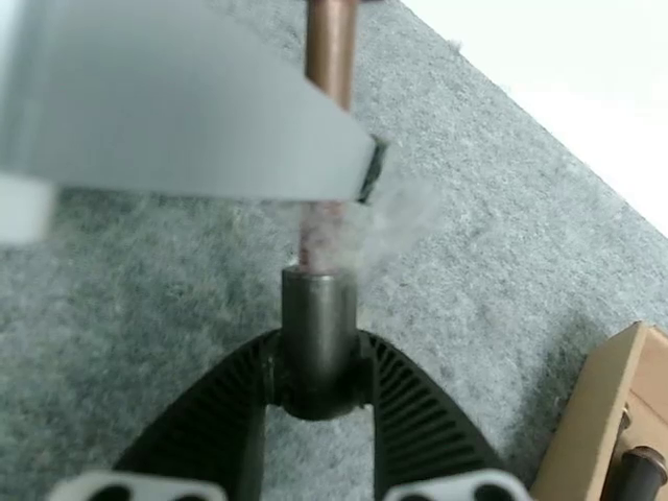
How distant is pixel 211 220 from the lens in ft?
0.716

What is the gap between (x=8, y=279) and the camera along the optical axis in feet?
0.554

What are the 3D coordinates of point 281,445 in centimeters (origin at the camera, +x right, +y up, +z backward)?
(-2.4, -7.2, -17.5)

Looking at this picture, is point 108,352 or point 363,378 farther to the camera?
point 108,352

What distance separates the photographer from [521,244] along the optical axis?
0.310 metres

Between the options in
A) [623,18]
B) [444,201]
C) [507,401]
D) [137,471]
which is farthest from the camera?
[623,18]

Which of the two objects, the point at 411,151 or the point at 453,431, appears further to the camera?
the point at 411,151

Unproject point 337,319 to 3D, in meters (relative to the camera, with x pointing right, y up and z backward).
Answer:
(-0.002, -0.017, -0.115)

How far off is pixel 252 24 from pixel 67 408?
27.3 centimetres

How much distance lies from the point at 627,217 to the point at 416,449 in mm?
381

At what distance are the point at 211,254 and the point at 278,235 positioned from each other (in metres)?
0.035

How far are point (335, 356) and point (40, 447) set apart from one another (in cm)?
10.3

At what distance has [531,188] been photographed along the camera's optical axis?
35.7cm

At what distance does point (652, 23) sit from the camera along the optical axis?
1.128 feet

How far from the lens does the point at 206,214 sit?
0.219 meters

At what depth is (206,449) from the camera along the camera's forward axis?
0.271 feet

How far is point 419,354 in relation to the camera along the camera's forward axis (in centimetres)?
22.4

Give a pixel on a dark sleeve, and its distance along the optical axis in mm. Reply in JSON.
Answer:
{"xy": [319, 328], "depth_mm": 113}
